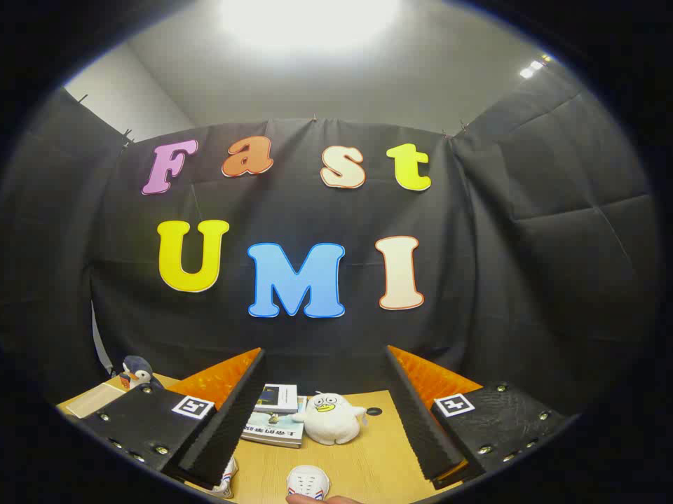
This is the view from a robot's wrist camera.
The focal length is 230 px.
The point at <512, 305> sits 0.618m from the camera.
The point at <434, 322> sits 0.789m from the camera.
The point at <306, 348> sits 0.778m from the camera.
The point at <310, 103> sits 1.644m from the camera.
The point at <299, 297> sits 0.801m from the camera.
